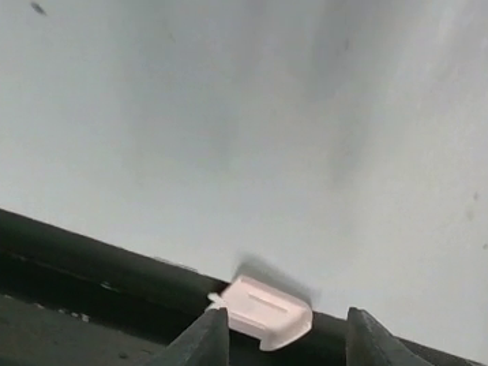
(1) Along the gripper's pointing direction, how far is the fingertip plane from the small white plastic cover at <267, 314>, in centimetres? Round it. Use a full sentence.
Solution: Moving straight along its axis, the tool tip reaches the level of the small white plastic cover at <267, 314> after 4 cm.
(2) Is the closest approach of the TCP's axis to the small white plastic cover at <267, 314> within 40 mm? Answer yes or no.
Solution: No.
